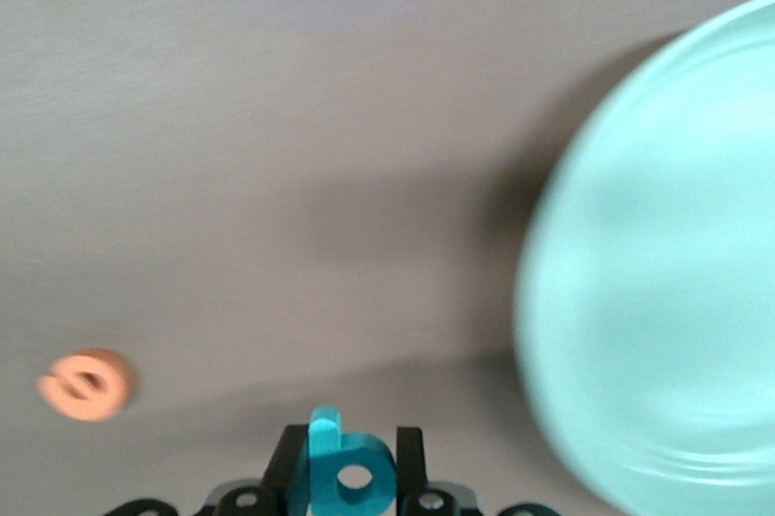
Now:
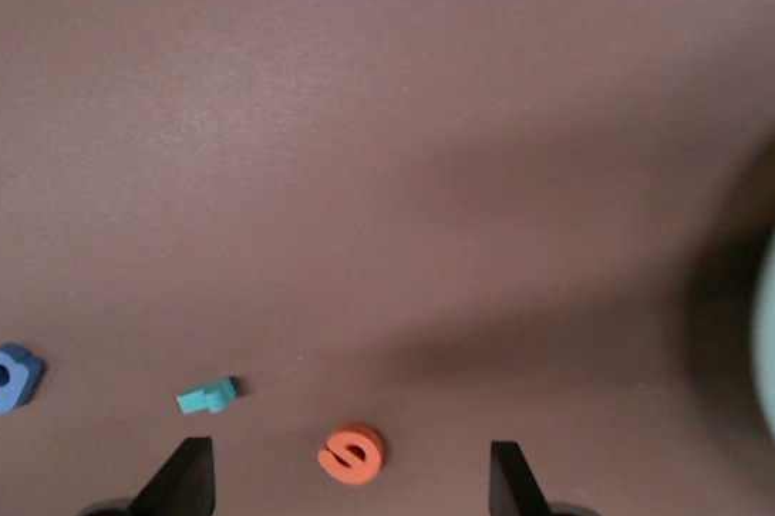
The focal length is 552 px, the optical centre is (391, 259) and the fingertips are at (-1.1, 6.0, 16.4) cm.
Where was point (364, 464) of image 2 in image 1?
[101, 397]
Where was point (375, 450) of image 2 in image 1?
[119, 383]
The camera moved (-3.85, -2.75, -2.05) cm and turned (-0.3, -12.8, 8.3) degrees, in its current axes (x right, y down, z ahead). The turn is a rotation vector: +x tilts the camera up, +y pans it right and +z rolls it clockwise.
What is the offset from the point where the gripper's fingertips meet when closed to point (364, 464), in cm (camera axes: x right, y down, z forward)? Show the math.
In image 1: (101, 397)
Lens distortion: small
With the camera's turn undone = (101, 397) rotated by (0.3, 12.8, -8.3) degrees = (264, 412)
Shift in x = 264 − 364 = -100 px
Pixels from centre = 264 − 391 = -127 px
Depth = (focal length × move right − pixels from centre × move ahead) / shift = (552 × (-3.85) − (-127) × (-2.05)) / (-100) = (-2125.2 − 260.35) / (-100) = -2385.55 / (-100) = 23.9 cm
Right of the camera = (x − centre x) × depth / focal length = (364 − 391) × 23.9 / 552 = -1.2 cm
Down from the camera = (y − centre y) × depth / focal length = (464 − 259) × 23.9 / 552 = 8.9 cm
Offset = (right, down, depth) − fingertips = (-1.2, 8.9, 23.9) − (-1.1, 6.0, 16.4) = (-0.1, 2.9, 7.5) cm
Between the fingers? no
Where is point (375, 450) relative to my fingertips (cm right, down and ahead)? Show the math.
In image 1: (119, 383)
Lens distortion: small
With the camera's turn undone = (119, 383) rotated by (0.3, 12.8, -8.3) degrees = (277, 397)
Shift in x = 277 − 375 = -98 px
Pixels from centre = 277 − 391 = -114 px
Depth = (focal length × move right − pixels from centre × move ahead) / shift = (552 × (-3.85) − (-114) × (-2.05)) / (-98) = (-2125.2 − 233.7) / (-98) = -2358.9 / (-98) = 24.1 cm
Right of the camera = (x − centre x) × depth / focal length = (375 − 391) × 24.1 / 552 = -0.7 cm
Down from the camera = (y − centre y) × depth / focal length = (450 − 259) × 24.1 / 552 = 8.3 cm
Offset = (right, down, depth) − fingertips = (-0.7, 8.3, 24.1) − (-1.1, 6.0, 16.4) = (0.4, 2.3, 7.7) cm
Between the fingers? no
